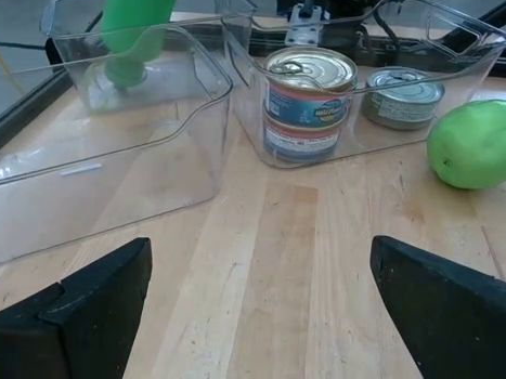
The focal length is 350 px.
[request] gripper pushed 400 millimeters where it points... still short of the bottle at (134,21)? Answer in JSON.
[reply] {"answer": false}
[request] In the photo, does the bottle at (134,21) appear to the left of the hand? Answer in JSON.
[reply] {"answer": true}
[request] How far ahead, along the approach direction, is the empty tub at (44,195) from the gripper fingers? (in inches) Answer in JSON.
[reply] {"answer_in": 5.1}
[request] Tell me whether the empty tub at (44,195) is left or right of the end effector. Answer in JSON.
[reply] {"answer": "left"}
